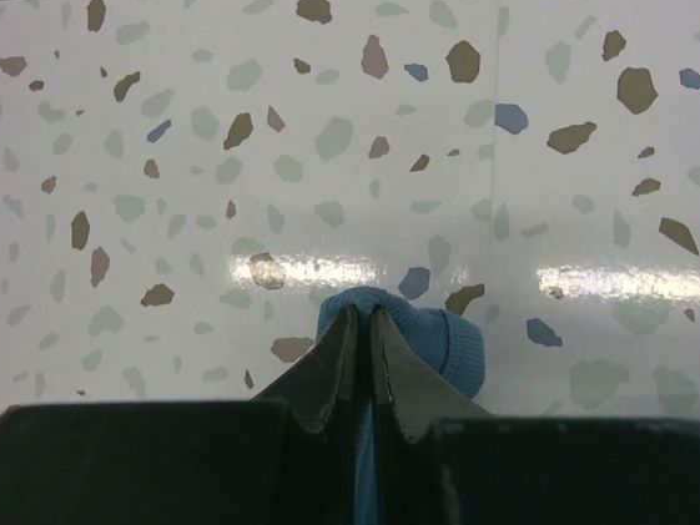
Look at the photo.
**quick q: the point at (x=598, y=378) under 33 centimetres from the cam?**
yep

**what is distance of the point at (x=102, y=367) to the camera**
26.0 centimetres

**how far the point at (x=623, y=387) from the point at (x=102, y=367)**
24.8 centimetres

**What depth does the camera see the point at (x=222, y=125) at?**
24.5 centimetres

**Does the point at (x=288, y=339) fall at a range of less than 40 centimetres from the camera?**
yep

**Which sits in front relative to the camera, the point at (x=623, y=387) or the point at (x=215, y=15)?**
the point at (x=623, y=387)

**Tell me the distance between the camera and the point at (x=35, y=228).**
27.7 centimetres

